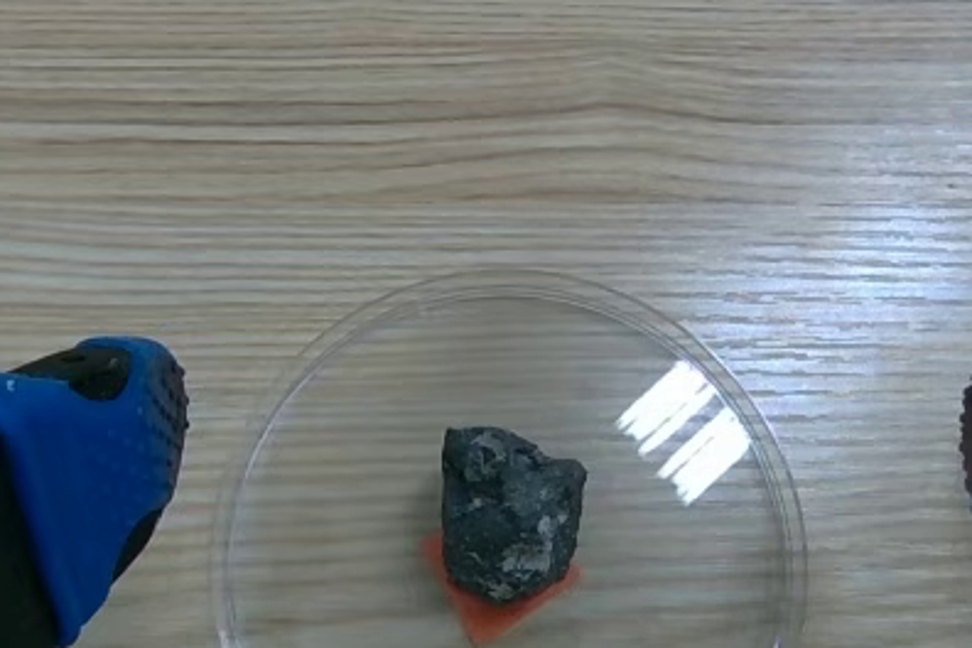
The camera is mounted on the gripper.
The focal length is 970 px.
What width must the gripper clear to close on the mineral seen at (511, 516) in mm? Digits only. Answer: 22
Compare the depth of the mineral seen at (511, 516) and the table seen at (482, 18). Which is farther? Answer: table
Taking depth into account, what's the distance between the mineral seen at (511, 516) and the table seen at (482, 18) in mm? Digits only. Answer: 106
